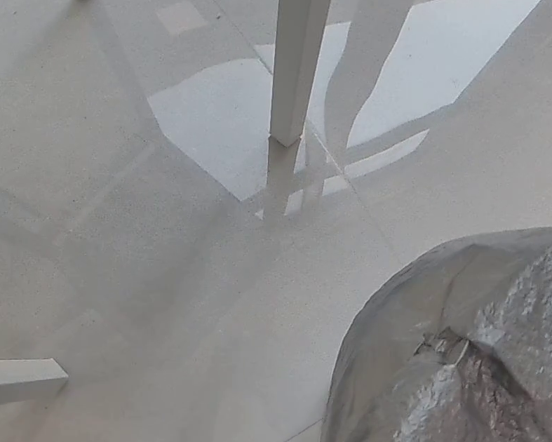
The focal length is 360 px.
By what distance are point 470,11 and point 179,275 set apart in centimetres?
56.6

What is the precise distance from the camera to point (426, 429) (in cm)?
7.6

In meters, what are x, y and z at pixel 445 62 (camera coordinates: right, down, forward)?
(0.216, -0.219, 0.451)

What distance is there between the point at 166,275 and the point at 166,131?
15.6cm

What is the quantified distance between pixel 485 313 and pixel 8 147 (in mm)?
483

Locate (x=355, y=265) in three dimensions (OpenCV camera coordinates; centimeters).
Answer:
(7.8, 4.2, 34.9)

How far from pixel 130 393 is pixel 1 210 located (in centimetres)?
24.8

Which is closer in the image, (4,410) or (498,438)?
(498,438)

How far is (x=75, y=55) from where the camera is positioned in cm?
42.4

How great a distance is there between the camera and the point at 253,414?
29.4 centimetres

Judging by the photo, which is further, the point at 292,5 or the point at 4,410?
the point at 4,410

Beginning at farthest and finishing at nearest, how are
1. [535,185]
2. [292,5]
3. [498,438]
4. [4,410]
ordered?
[535,185]
[4,410]
[292,5]
[498,438]

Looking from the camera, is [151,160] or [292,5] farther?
[151,160]

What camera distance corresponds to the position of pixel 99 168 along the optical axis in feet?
1.219

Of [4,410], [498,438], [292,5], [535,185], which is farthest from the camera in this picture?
[535,185]

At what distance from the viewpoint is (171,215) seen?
0.357 m

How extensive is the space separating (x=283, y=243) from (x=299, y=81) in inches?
5.80

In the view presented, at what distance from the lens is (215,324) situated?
32.2 centimetres

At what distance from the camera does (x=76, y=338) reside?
1.019ft

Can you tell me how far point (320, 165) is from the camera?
38.3cm

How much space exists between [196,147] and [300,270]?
0.550 ft

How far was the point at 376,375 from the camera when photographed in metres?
0.098

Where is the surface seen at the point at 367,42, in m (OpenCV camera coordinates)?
(0.111, -0.232, 0.450)
